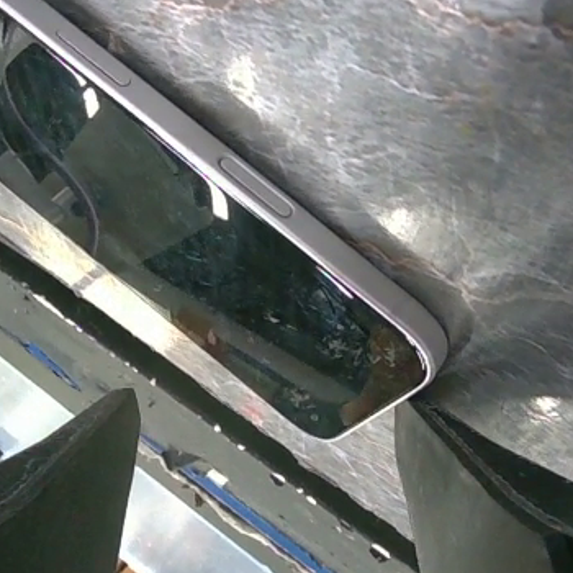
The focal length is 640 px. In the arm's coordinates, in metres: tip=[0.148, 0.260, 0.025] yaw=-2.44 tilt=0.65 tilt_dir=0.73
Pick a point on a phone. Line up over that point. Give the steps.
Phone: pixel (290, 310)
Going straight down, the gripper lands at: (296, 368)
Error right in the picture ≈ -0.002 m
Error up in the picture ≈ 0.021 m
Picture right, in the arm's axes = (cos(yaw), sin(yaw)) = (cos(-2.44), sin(-2.44)) = (-0.764, -0.645)
Picture up, in the arm's axes = (-sin(yaw), cos(yaw)) = (0.645, -0.764)
Move = error right × picture right + error up × picture up = -0.002 × (-0.764, -0.645) + 0.021 × (0.645, -0.764) = (0.015, -0.015) m
New position = tip + move = (0.148, 0.260) + (0.015, -0.015) = (0.163, 0.245) m
Distance to move = √(0.015² + (-0.015)²) = 0.021 m
Lined up before moving (within 0.02 m)? 0.021 ≥ 0.02, so no
